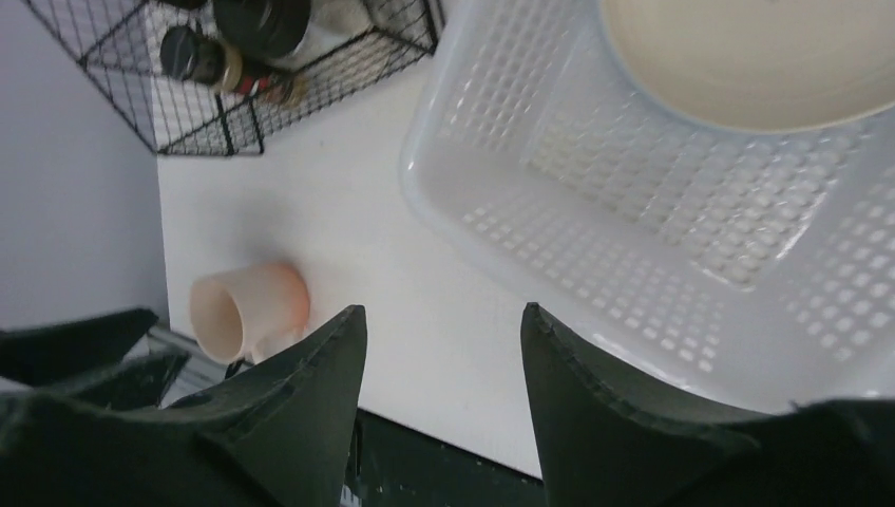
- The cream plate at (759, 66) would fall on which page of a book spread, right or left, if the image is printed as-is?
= right
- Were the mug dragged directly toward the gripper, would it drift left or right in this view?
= right
